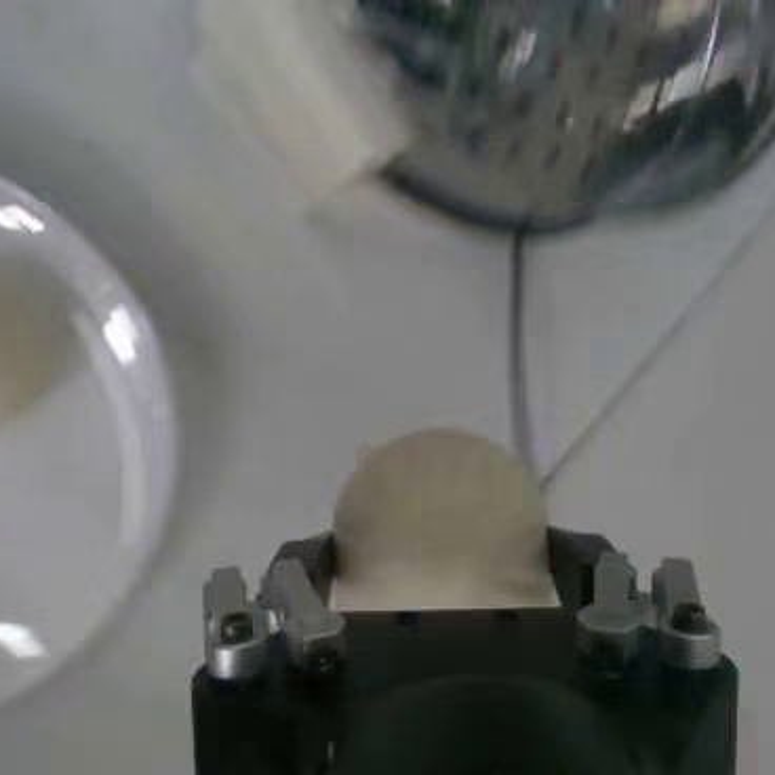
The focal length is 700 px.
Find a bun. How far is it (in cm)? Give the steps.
Location: (441, 521)
Endpoints: (335, 518), (546, 518)
Apparent span = 546 - 335 = 211 px
Real span ~ 7.0 cm
Distance from the camera = focal length * real span / apparent span = 700 * 7.0 / 211 = 23.2 cm
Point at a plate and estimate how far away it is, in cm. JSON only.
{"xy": [150, 424], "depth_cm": 41.4}
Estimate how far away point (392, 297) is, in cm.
49.7
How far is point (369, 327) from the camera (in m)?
0.492
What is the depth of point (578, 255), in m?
0.566
